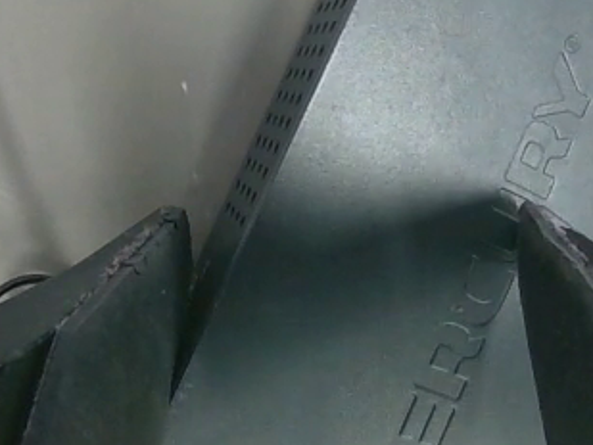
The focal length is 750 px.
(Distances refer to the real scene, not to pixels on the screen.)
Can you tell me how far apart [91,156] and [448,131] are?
70 mm

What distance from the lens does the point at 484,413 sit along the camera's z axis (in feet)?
0.502

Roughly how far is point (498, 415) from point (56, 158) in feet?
0.333

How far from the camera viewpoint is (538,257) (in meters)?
0.128

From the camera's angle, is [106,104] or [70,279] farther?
[106,104]

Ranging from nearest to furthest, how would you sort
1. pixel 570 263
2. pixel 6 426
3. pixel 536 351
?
pixel 6 426
pixel 570 263
pixel 536 351

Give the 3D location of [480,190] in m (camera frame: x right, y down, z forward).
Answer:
(0.035, -0.006, 0.143)

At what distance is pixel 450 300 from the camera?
0.146m

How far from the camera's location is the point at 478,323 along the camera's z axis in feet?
0.487

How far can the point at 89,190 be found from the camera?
152 millimetres

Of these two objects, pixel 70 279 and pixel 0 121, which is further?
pixel 0 121

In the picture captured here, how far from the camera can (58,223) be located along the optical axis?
0.152 m

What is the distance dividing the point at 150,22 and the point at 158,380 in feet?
0.226

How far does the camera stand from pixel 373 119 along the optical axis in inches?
5.29

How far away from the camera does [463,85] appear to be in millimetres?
137

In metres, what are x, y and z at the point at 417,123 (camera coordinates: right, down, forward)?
(0.022, -0.018, 0.137)

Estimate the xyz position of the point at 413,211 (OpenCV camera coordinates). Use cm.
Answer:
(2.2, -0.2, 14.0)

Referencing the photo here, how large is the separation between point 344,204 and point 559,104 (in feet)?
0.157

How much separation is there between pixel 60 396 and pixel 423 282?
75mm

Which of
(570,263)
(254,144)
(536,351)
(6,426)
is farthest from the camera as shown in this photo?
(254,144)

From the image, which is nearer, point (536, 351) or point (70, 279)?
point (70, 279)

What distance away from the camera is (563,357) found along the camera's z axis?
0.374ft
